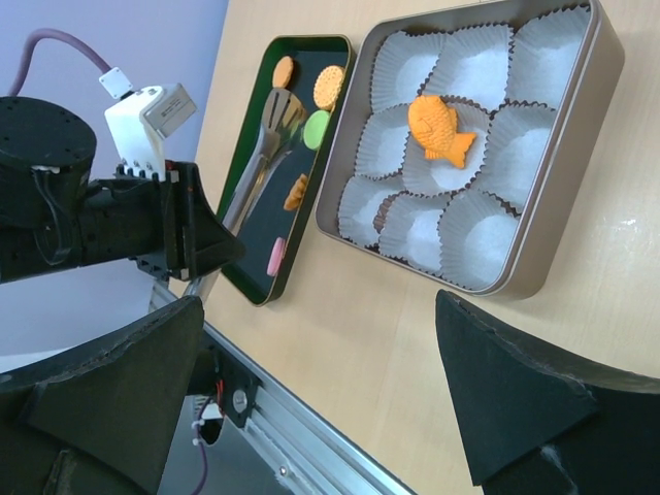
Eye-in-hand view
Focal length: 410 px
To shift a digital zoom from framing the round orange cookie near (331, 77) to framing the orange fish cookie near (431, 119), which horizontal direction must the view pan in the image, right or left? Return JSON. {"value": "right"}
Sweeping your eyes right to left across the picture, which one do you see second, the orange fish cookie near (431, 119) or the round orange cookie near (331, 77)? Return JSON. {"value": "the round orange cookie"}
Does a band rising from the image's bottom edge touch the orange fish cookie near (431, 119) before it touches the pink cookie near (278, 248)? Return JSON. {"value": "no"}
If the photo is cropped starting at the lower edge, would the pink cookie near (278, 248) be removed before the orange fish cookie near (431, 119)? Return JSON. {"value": "yes"}
